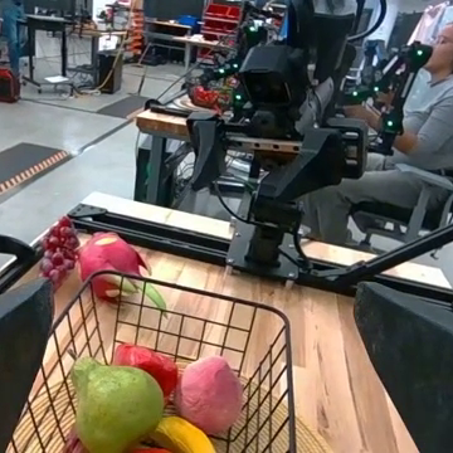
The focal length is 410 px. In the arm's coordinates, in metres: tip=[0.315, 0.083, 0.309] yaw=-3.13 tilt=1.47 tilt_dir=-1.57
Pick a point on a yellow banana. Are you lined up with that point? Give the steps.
Yellow banana: at (178, 436)
Where the gripper would land if lowered straight down: below the picture
Offset right in the picture ≈ 0.021 m
Offset up in the picture ≈ 0.166 m
Picture right, in the arm's axes = (cos(yaw), sin(yaw)) = (cos(-3.13), sin(-3.13)) = (-1.000, -0.012)
Picture up, in the arm's axes = (-sin(yaw), cos(yaw)) = (0.012, -1.000)
Move = offset right · picture right + offset up · picture up = 0.021 · (-1.000, -0.012) + 0.166 · (0.012, -1.000) = (-0.019, -0.166) m
Target = tip + move = (0.315, 0.083) + (-0.019, -0.166) = (0.296, -0.083) m
Distance to move = √((-0.019)² + (-0.166)²) = 0.167 m
Lined up (within 0.02 m)? 0.167 ≥ 0.02, so no
